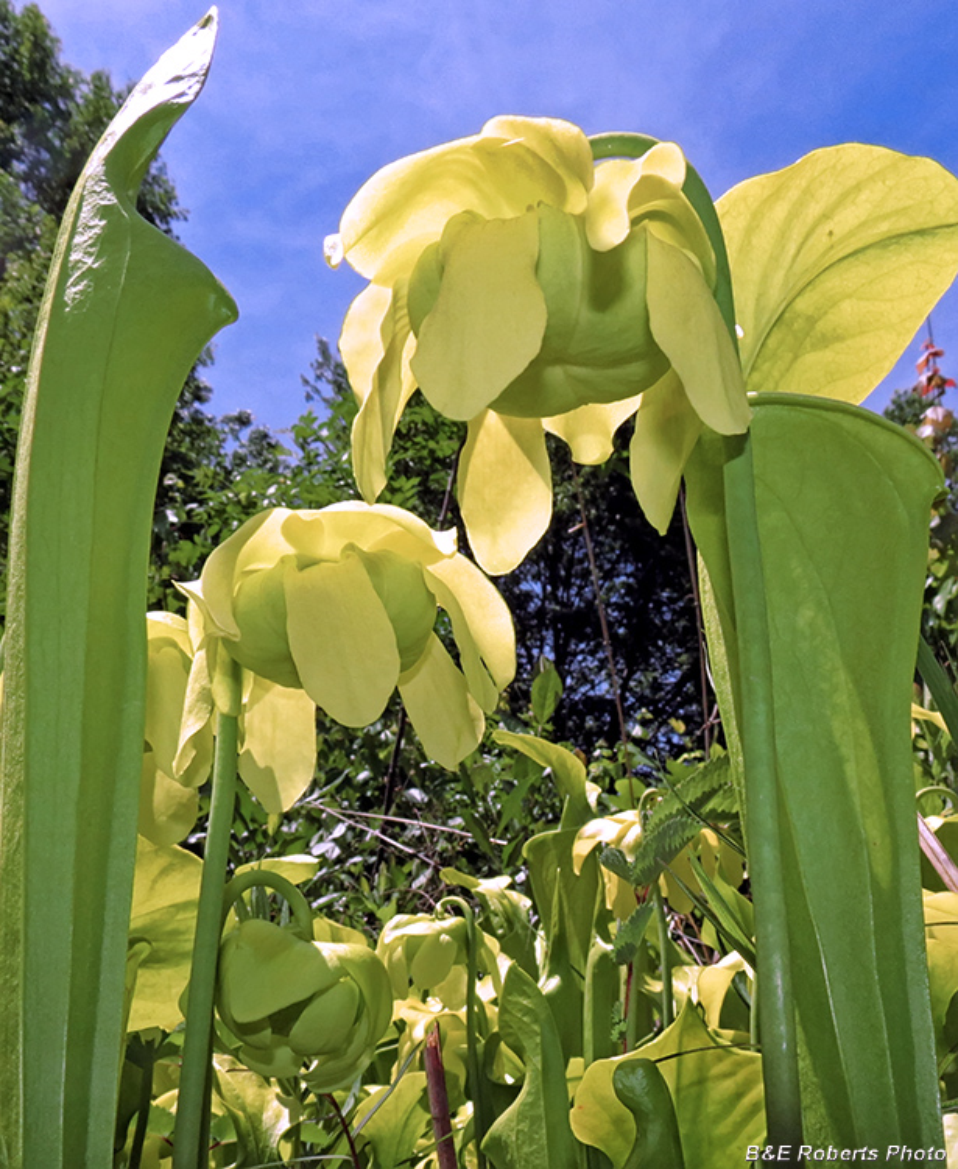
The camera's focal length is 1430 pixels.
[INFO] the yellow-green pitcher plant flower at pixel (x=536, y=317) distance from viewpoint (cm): 31
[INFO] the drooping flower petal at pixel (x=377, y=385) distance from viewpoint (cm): 35
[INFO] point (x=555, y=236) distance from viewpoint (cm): 32
